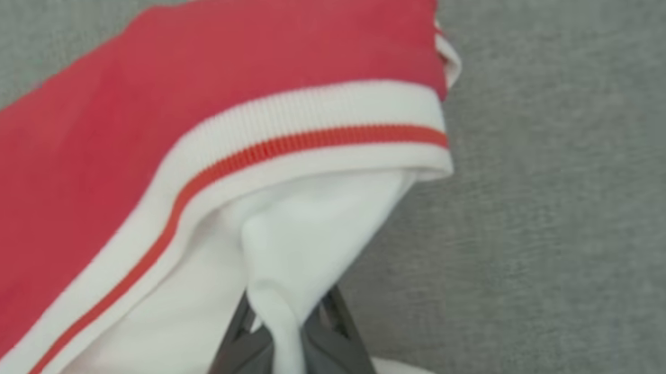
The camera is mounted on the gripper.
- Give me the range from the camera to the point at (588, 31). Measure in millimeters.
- About 134 mm from the camera.
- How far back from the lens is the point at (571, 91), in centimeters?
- 13.3 cm or so.
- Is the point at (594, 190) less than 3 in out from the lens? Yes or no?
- no
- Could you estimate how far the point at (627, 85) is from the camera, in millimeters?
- 132 mm.
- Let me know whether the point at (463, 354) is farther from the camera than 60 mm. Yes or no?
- yes
